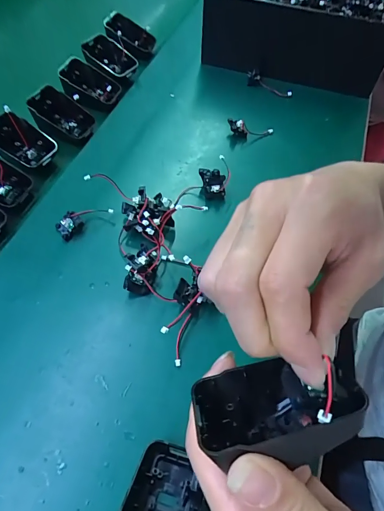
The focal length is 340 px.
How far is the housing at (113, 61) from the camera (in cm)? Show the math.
Edge pixels: (81, 44), (133, 80)
True size ≈ 8.6 cm
Apparent size = sqrt((133 - 81)^2 + (80 - 44)^2) = 63 px
Distance = focal length * true size / apparent size = 340 * 8.6 / 63 = 46.4 cm
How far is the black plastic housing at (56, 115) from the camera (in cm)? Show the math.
Edge pixels: (31, 96), (89, 139)
True size ≈ 8.5 cm
Apparent size = sqrt((89 - 31)^2 + (139 - 96)^2) = 72 px
Distance = focal length * true size / apparent size = 340 * 8.5 / 72 = 40.1 cm
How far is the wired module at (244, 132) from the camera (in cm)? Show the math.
Edge pixels: (227, 120), (272, 134)
True size ≈ 5.5 cm
Apparent size = sqrt((272 - 227)^2 + (134 - 120)^2) = 47 px
Distance = focal length * true size / apparent size = 340 * 5.5 / 47 = 39.8 cm
